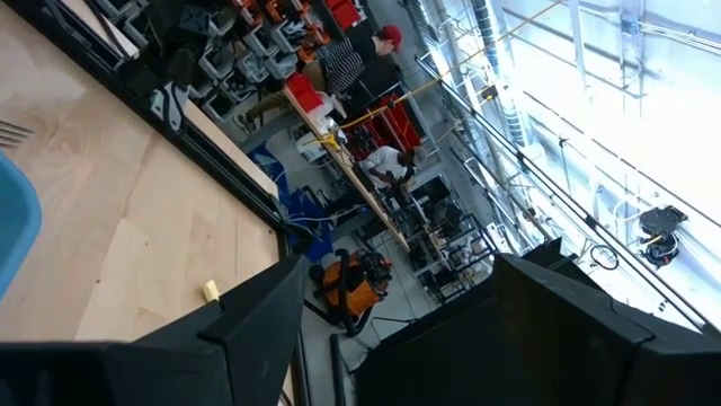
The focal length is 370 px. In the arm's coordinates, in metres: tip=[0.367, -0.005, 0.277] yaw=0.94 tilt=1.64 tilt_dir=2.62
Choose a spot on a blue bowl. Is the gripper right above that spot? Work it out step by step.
Blue bowl: pixel (20, 212)
Spot straight below the gripper: below the picture
Offset right in the picture ~ -0.139 m
Offset up in the picture ~ 0.180 m
Picture right, in the arm's axes = (cos(yaw), sin(yaw)) = (cos(0.94), sin(0.94)) = (0.590, 0.808)
Picture up, in the arm's axes = (-sin(yaw), cos(yaw)) = (-0.808, 0.590)
Move = offset right * picture right + offset up * picture up = -0.139 * (0.590, 0.808) + 0.180 * (-0.808, 0.590) = (-0.227, -0.006) m
New position = tip + move = (0.367, -0.005) + (-0.227, -0.006) = (0.140, -0.011) m
Length of the move = sqrt((-0.227)**2 + (-0.006)**2) = 0.227 m
Lined up (within 0.02 m)? 0.227 >= 0.02, so no
